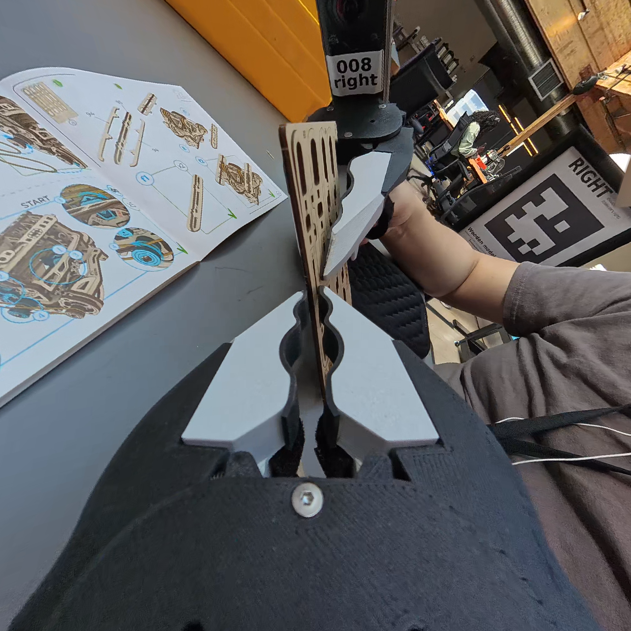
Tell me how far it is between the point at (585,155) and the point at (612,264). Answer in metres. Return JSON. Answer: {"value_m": 4.975}
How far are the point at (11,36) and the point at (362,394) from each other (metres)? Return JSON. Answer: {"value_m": 0.301}
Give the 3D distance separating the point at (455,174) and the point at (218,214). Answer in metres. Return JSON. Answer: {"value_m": 4.149}
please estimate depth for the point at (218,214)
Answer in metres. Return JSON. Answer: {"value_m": 0.200}
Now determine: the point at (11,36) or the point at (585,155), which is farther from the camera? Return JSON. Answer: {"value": "point at (585,155)"}
